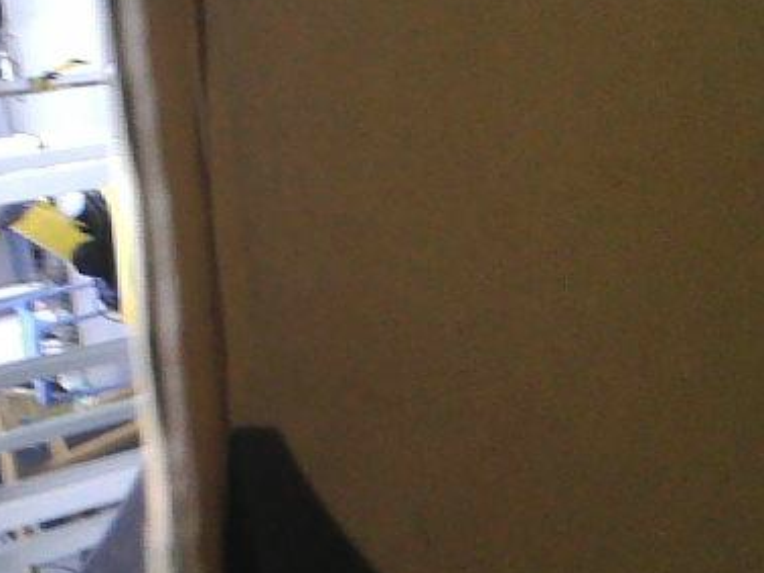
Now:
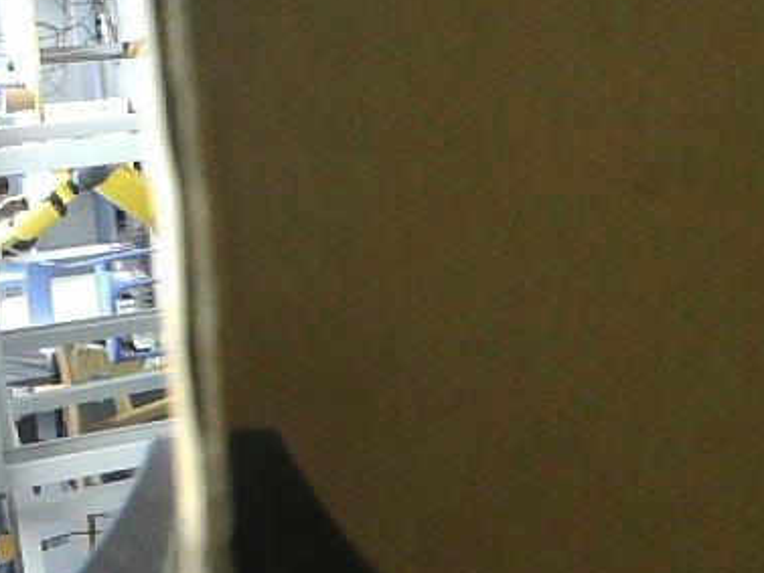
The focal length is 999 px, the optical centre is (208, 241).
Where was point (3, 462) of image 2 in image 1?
out of view
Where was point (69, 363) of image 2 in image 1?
out of view
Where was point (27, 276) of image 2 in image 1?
out of view
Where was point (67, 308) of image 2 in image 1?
out of view
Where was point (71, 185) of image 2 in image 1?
out of view
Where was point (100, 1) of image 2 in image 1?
out of view
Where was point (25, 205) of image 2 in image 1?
out of view
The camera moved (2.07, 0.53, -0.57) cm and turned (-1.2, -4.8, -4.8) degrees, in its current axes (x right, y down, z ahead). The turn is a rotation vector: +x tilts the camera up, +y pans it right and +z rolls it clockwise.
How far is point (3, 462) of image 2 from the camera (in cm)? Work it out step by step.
Same point in image 1: out of view, so can't triangulate
Depth by eye ≈ 184.9 cm
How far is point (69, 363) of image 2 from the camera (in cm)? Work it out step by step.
Same point in image 1: out of view, so can't triangulate
Depth by eye ≈ 366.8 cm
